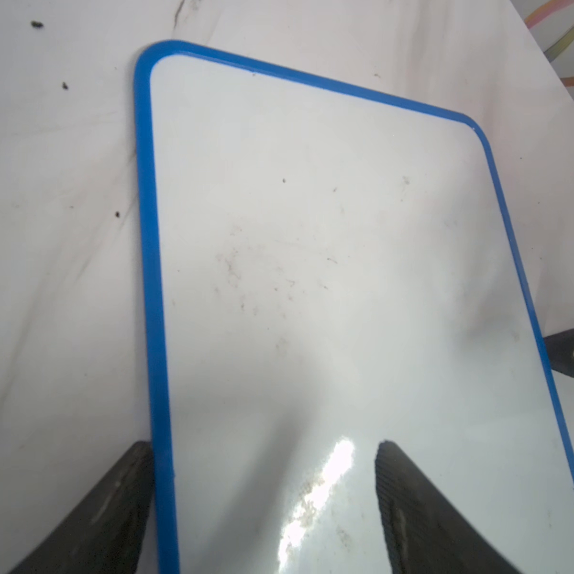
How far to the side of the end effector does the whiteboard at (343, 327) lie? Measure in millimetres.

That's 31 millimetres right.

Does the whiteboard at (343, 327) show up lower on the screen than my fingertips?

No.

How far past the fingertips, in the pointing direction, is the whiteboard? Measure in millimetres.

48 millimetres forward.

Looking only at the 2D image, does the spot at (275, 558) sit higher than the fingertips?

No.

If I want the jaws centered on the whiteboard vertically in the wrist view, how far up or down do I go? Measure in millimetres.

12 millimetres up in the tool frame.

